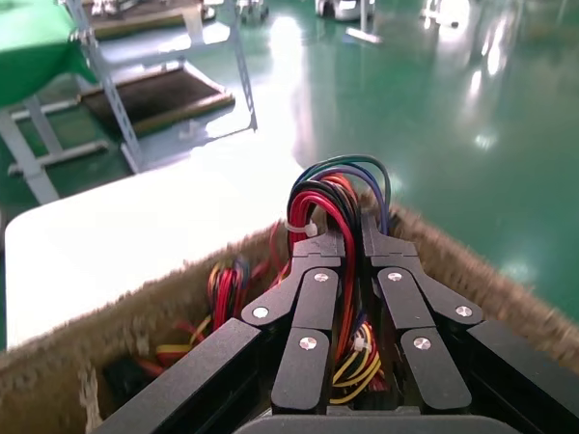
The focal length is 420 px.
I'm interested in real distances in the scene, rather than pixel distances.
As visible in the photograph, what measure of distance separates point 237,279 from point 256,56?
3.574 metres

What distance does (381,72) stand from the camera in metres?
3.001

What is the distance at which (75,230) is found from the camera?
33.19 inches

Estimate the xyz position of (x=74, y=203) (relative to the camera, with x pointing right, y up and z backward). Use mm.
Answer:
(-450, 29, -919)

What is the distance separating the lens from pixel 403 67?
301.8 cm

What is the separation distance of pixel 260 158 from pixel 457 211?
1104 mm

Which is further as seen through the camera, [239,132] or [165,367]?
[239,132]

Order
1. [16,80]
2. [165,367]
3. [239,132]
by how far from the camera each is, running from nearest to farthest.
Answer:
1. [165,367]
2. [16,80]
3. [239,132]

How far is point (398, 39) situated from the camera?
3.535 m

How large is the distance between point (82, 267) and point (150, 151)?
3.164 feet

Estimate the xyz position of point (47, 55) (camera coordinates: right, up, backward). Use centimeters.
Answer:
(-65.9, 44.3, -119.8)

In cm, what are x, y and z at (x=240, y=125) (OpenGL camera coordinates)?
(-19.3, 36.8, -171.9)

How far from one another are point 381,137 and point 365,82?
780 mm

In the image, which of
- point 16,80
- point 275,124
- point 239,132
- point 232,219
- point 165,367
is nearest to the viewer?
point 165,367

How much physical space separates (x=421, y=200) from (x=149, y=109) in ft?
4.008

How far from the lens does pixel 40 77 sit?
122.3cm

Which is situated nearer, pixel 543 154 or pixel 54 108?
pixel 543 154

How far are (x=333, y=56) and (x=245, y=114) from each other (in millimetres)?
1890

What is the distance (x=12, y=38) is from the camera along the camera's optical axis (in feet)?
4.044

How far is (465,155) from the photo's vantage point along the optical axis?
2.054 meters

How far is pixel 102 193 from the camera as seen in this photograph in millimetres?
936

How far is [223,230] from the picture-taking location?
0.790m

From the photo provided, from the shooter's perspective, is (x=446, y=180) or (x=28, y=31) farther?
(x=446, y=180)
